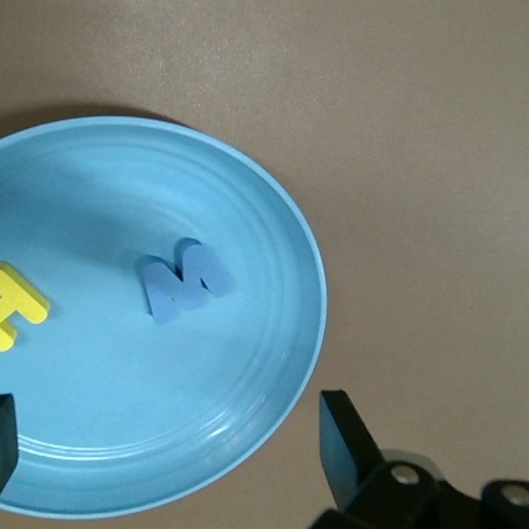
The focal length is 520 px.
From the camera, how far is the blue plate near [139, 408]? 25.9cm.
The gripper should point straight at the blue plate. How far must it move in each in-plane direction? Left by 2.0cm, down by 5.0cm.
